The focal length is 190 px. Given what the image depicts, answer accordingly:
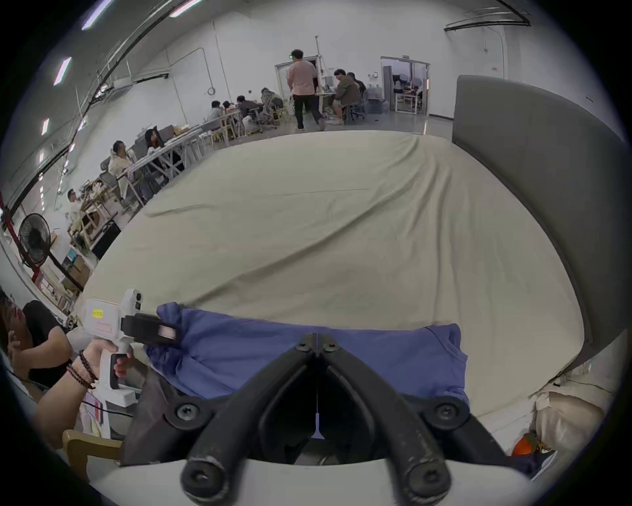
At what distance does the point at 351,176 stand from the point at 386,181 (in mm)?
121

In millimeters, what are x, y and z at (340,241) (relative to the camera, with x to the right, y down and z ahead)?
(53, -24, 398)

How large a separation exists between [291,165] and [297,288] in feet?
1.968

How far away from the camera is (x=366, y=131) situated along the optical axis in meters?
1.060

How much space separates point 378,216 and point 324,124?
402.5cm

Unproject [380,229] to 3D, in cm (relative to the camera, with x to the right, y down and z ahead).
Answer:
(14.8, -5.4, 40.9)

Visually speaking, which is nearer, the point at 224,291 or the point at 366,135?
the point at 224,291

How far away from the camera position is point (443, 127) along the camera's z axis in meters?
3.550

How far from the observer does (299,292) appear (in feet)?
1.077

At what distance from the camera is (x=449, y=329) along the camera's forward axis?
23.0 cm

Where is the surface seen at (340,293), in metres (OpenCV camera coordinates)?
(0.042, 0.070, 0.317)

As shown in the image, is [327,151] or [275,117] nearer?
[327,151]

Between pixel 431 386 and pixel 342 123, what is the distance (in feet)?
14.888

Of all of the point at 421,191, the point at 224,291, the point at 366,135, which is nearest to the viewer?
the point at 224,291

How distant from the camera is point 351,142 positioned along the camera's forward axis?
890 mm

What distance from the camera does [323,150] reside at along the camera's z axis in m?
0.828

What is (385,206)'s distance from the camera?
46.6cm

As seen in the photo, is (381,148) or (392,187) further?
(381,148)

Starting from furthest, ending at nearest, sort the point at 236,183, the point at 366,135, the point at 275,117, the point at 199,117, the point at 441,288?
the point at 199,117 > the point at 275,117 > the point at 366,135 > the point at 236,183 > the point at 441,288

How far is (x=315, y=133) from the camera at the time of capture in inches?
44.24

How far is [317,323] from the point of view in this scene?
0.286 meters

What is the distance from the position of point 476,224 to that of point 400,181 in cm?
28.0

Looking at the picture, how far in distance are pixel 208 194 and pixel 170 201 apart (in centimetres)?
29.2
